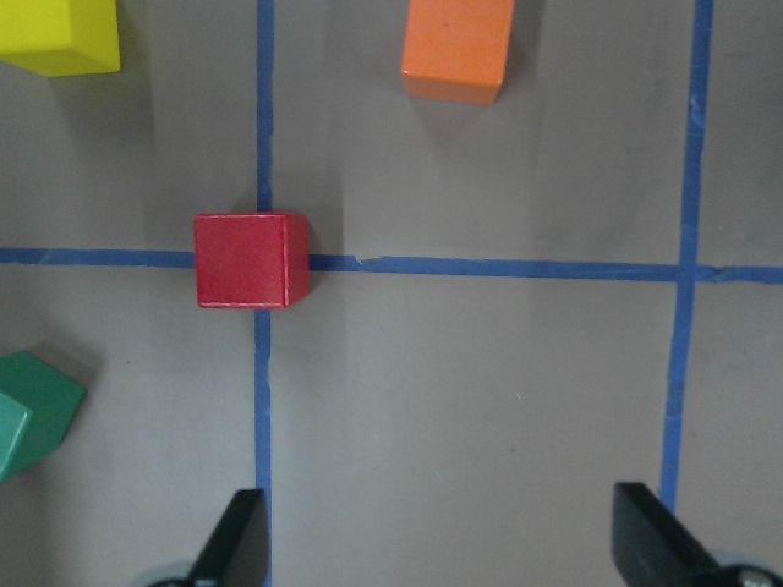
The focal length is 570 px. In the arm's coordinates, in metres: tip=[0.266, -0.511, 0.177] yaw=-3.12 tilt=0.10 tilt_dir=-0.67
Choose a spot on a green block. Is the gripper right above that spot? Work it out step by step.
Green block: pixel (39, 398)
Going straight down, the gripper lands at: (438, 374)
Offset right in the picture ≈ -0.227 m
Offset up in the picture ≈ -0.006 m
Picture right, in the arm's axes = (cos(yaw), sin(yaw)) = (cos(-3.12), sin(-3.12)) = (-1.000, -0.022)
Picture up, in the arm's axes = (-sin(yaw), cos(yaw)) = (0.022, -1.000)
Move = offset right * picture right + offset up * picture up = -0.227 * (-1.000, -0.022) + (-0.006) * (0.022, -1.000) = (0.227, 0.011) m
Target = tip + move = (0.266, -0.511) + (0.227, 0.011) = (0.493, -0.500) m
Distance to move = sqrt(0.227^2 + 0.011^2) = 0.227 m
Lined up (within 0.02 m)? 0.227 >= 0.02, so no
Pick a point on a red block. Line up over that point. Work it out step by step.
Red block: pixel (251, 253)
Going straight down, the gripper lands at: (438, 374)
Offset right in the picture ≈ -0.093 m
Offset up in the picture ≈ 0.073 m
Picture right, in the arm's axes = (cos(yaw), sin(yaw)) = (cos(-3.12), sin(-3.12)) = (-1.000, -0.022)
Picture up, in the arm's axes = (-sin(yaw), cos(yaw)) = (0.022, -1.000)
Move = offset right * picture right + offset up * picture up = -0.093 * (-1.000, -0.022) + 0.073 * (0.022, -1.000) = (0.095, -0.071) m
Target = tip + move = (0.266, -0.511) + (0.095, -0.071) = (0.361, -0.582) m
Distance to move = sqrt(0.095^2 + (-0.071)^2) = 0.119 m
Lined up before moving (within 0.02 m)? 0.119 >= 0.02, so no
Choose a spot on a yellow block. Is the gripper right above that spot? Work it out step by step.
Yellow block: pixel (50, 37)
Going straight down, the gripper lands at: (438, 374)
Offset right in the picture ≈ -0.191 m
Offset up in the picture ≈ 0.184 m
Picture right, in the arm's axes = (cos(yaw), sin(yaw)) = (cos(-3.12), sin(-3.12)) = (-1.000, -0.022)
Picture up, in the arm's axes = (-sin(yaw), cos(yaw)) = (0.022, -1.000)
Move = offset right * picture right + offset up * picture up = -0.191 * (-1.000, -0.022) + 0.184 * (0.022, -1.000) = (0.195, -0.180) m
Target = tip + move = (0.266, -0.511) + (0.195, -0.180) = (0.461, -0.691) m
Distance to move = sqrt(0.195^2 + (-0.180)^2) = 0.265 m
Lined up (within 0.02 m)? 0.265 >= 0.02, so no
